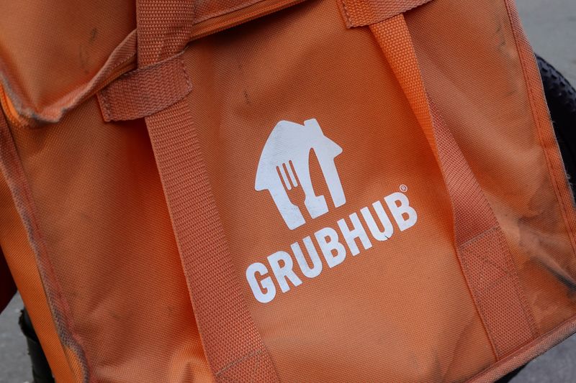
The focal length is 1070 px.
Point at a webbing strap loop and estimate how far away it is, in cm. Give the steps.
Location: (465, 207)
Endpoints: (390, 20), (520, 345)
Span in pixels = √((520 − 390)² + (345 − 20)²) = 350 px
Actual span ≈ 30.0 cm
Depth = focal length × actual span ÷ span in pixels = 1070 × 30.0 ÷ 350 = 91.7 cm
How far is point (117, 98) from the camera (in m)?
0.797
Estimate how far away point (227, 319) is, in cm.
83.7
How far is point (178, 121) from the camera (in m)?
0.820
